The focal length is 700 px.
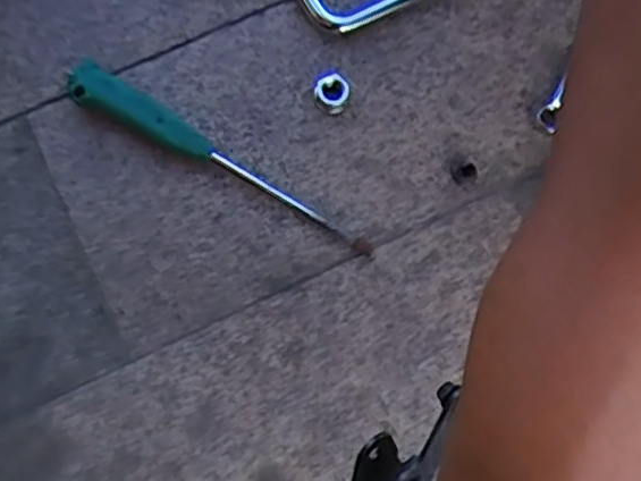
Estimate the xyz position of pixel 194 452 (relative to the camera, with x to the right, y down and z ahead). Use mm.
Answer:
(-86, 144, 474)

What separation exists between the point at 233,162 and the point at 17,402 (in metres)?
0.23

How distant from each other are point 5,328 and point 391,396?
27.4 cm

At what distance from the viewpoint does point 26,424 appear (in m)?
0.47

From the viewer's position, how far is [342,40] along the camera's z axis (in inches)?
21.51

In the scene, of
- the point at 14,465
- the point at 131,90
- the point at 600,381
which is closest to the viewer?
the point at 600,381

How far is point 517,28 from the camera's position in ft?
1.84

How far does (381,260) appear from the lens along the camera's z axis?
510 mm

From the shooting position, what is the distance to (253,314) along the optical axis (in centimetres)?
49.5

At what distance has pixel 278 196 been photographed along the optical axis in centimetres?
51.5

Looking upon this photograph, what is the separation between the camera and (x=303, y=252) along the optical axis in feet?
1.67

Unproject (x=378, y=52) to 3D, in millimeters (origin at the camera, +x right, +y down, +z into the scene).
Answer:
(44, -144, 543)

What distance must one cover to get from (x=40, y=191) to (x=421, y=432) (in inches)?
12.58

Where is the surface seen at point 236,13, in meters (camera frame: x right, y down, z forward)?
(-0.065, -0.177, 0.543)

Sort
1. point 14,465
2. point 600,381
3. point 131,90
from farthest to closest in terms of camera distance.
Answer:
point 131,90 → point 14,465 → point 600,381

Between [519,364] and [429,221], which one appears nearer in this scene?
[519,364]

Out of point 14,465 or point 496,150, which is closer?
point 14,465

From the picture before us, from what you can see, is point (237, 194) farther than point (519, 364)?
Yes

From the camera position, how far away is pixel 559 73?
21.20 inches

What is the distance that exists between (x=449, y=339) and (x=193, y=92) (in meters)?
0.26

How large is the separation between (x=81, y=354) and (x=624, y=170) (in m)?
0.41

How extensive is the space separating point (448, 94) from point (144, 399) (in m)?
0.32

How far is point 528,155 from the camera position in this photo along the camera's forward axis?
531 mm
